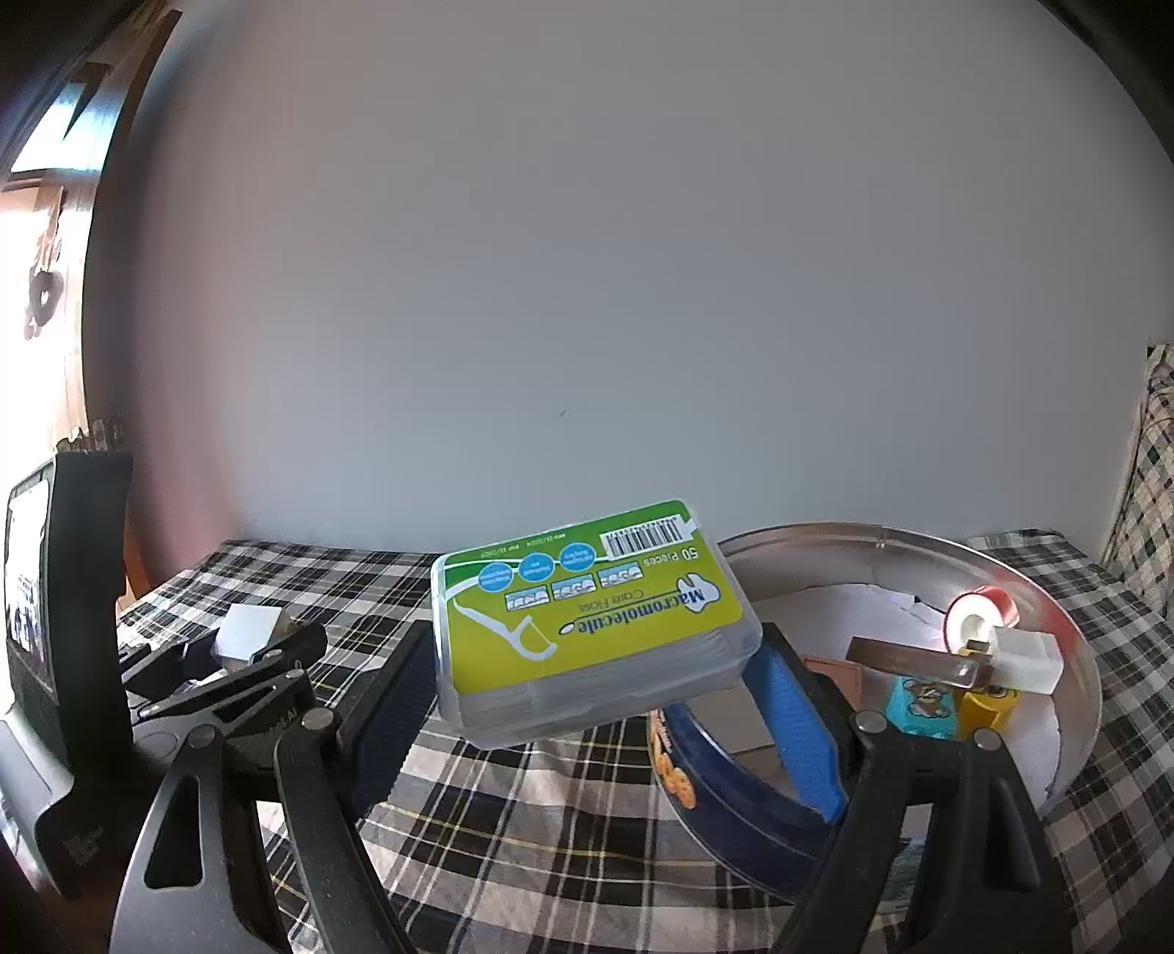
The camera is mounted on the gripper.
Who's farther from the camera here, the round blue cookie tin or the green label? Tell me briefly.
The round blue cookie tin.

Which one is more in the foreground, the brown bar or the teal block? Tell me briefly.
Closer: the teal block

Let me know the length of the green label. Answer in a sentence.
I'd guess 6.9 centimetres.

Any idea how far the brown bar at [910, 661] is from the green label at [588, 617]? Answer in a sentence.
It's about 19.8 centimetres.

